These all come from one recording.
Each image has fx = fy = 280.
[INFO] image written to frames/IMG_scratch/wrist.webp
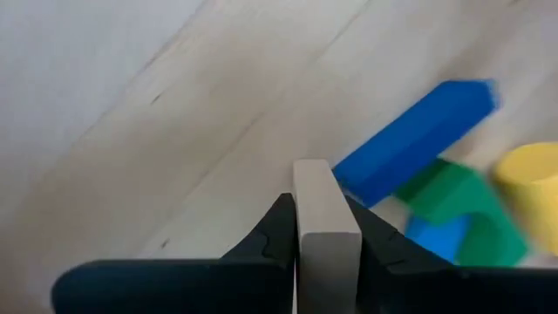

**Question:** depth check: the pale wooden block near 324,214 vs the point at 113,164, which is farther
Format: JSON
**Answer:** {"estimate": "point at 113,164"}

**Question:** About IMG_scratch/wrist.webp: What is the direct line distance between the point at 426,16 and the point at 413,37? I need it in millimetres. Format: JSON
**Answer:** {"estimate_mm": 11}

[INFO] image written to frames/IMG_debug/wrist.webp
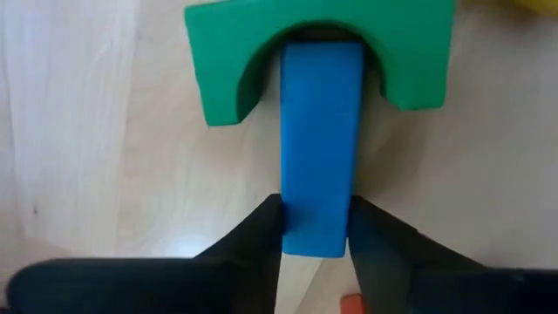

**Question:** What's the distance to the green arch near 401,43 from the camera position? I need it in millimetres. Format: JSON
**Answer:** {"estimate_mm": 68}

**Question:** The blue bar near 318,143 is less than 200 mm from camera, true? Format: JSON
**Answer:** {"estimate": true}

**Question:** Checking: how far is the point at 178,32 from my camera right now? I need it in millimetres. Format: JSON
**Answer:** {"estimate_mm": 96}

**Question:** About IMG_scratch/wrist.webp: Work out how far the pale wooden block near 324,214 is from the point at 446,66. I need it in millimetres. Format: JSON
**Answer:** {"estimate_mm": 110}

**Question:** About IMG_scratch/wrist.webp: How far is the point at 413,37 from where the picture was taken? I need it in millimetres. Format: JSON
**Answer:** {"estimate_mm": 130}

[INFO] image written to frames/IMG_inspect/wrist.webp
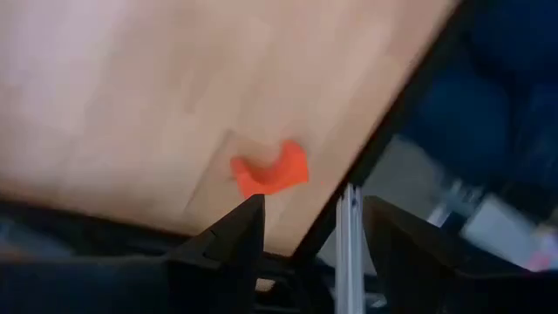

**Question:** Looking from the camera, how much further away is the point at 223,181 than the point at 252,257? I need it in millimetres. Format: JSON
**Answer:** {"estimate_mm": 177}

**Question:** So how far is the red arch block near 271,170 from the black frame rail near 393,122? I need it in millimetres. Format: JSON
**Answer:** {"estimate_mm": 141}

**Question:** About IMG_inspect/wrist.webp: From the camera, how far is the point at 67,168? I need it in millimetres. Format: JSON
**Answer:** {"estimate_mm": 209}

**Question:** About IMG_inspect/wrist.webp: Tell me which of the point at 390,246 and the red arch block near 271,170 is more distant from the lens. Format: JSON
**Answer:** {"estimate": "red arch block near 271,170"}

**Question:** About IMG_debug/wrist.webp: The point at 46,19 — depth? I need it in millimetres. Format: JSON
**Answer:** {"estimate_mm": 98}

